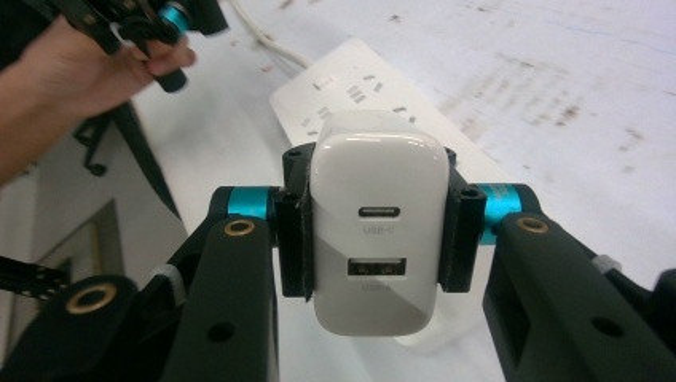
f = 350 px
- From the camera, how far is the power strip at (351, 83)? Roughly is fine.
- 246 mm
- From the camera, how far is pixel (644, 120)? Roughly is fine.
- 180 mm
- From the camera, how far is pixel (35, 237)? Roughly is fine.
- 1767 mm
